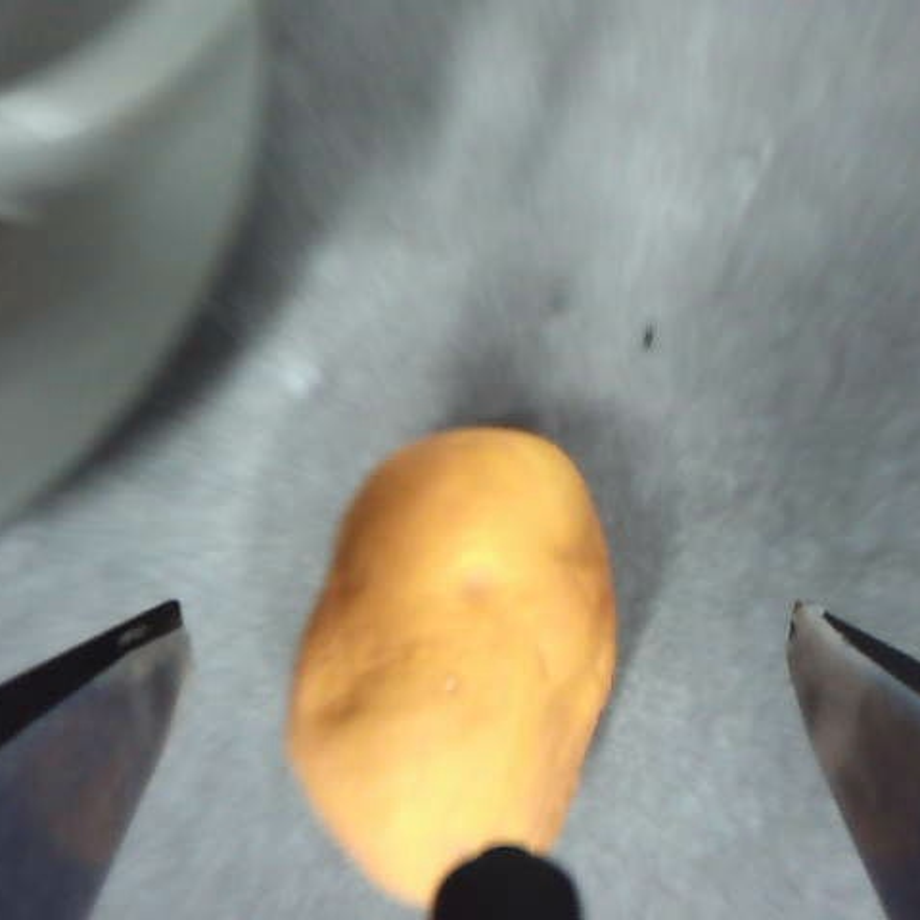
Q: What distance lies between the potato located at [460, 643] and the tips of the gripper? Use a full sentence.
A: The distance from the fingertips to the potato located at [460, 643] is 1 cm.
